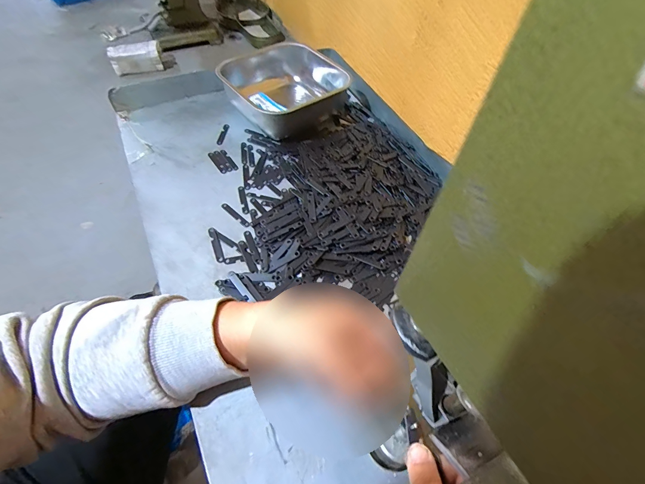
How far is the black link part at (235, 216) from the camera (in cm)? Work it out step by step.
Edges: (222, 204), (249, 226)
Physical span: about 4.6 cm
Span in pixels = sqrt((249 - 222)^2 + (226 - 204)^2) = 35 px
Focal length: about 330 px
Distance from the camera = focal length * physical span / span in pixels = 330 * 4.6 / 35 = 43.4 cm
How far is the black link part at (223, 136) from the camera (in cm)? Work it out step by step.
Edges: (227, 124), (218, 145)
Physical span: about 3.8 cm
Span in pixels = sqrt((227 - 218)^2 + (145 - 124)^2) = 23 px
Distance from the camera = focal length * physical span / span in pixels = 330 * 3.8 / 23 = 54.5 cm
